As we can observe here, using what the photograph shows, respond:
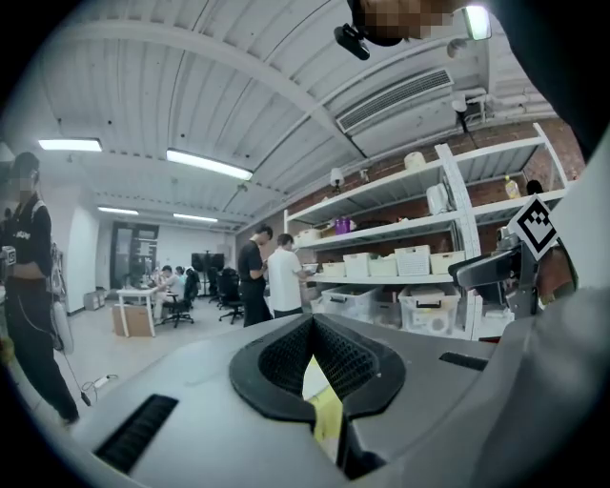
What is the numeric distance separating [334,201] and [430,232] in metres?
1.132

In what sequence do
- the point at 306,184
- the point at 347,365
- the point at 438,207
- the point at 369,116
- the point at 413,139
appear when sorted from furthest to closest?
the point at 306,184 > the point at 413,139 > the point at 369,116 > the point at 438,207 > the point at 347,365

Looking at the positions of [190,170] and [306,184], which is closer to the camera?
[190,170]

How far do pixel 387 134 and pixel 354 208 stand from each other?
1003 mm

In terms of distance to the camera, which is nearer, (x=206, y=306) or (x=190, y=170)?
(x=190, y=170)

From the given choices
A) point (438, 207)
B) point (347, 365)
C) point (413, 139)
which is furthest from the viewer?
point (413, 139)

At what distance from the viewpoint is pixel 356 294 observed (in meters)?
1.583

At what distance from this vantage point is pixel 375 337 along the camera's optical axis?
0.217ft

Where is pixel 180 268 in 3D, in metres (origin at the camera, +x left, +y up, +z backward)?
(3.492, -0.706, -3.093)

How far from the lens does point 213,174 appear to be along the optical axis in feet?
7.670

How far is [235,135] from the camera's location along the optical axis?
1585mm

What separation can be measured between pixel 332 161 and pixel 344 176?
0.435 meters

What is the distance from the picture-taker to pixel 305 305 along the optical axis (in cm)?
171.5

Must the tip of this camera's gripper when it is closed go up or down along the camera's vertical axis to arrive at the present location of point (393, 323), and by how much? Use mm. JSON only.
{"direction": "down", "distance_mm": 597}

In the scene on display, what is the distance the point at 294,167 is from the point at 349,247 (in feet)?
5.719

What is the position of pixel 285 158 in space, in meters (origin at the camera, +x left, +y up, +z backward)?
(0.413, 1.417, -2.218)

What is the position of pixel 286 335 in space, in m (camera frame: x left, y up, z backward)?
(0.014, -0.057, -0.077)

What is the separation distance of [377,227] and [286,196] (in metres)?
2.598

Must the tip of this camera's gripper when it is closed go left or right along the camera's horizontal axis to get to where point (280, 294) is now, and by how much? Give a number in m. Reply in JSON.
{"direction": "left", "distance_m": 0.310}

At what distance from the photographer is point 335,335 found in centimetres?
7.8

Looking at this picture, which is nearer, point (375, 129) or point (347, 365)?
point (347, 365)

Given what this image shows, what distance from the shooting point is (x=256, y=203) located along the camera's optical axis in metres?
3.877

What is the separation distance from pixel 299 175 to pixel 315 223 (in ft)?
3.614

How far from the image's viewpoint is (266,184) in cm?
297.1

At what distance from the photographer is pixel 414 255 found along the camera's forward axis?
926 millimetres

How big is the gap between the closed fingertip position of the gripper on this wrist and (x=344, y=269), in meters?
1.372

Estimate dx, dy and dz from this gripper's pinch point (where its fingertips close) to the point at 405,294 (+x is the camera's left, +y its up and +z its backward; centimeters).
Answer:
(-77.3, -37.0, -90.4)
